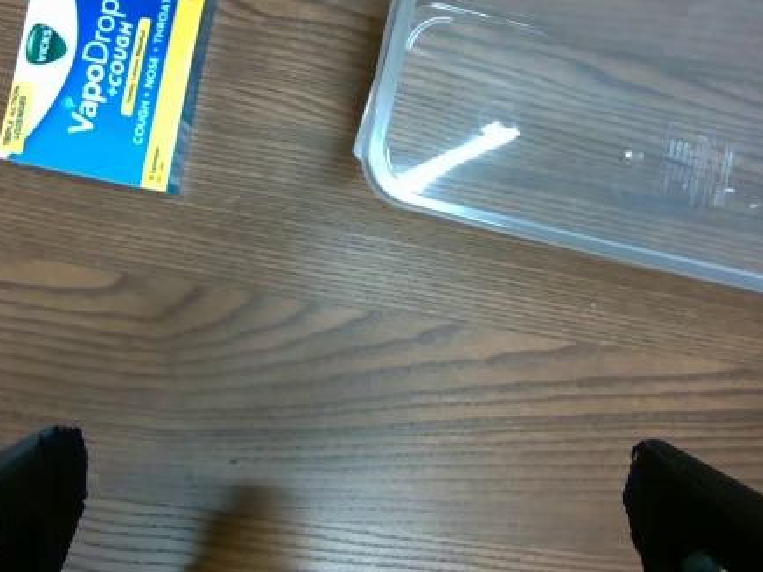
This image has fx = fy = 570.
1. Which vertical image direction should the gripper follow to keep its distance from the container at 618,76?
Down
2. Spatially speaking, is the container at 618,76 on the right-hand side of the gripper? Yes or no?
Yes
